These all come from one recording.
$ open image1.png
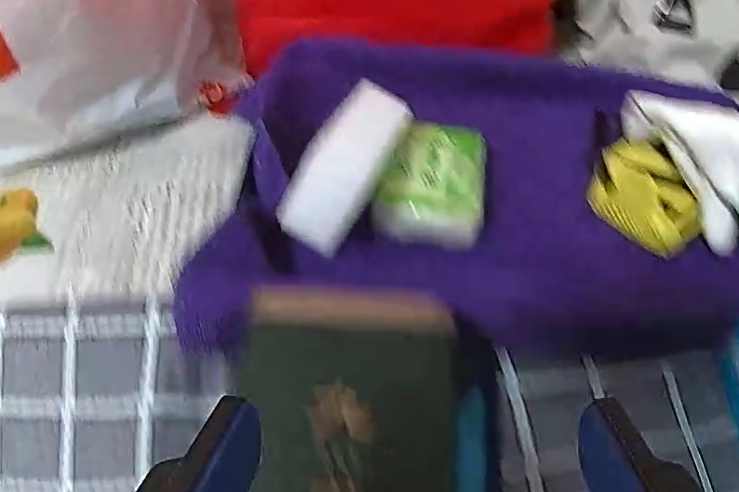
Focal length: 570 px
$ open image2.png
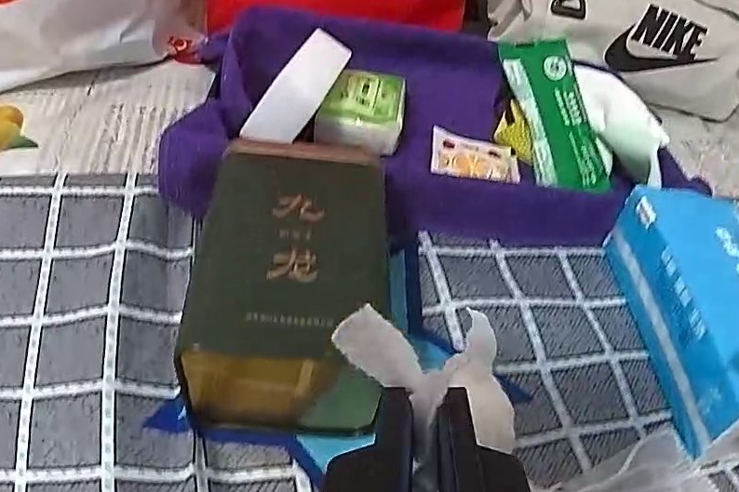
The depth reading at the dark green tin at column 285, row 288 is 20.6 cm.
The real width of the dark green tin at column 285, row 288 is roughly 7.6 cm.
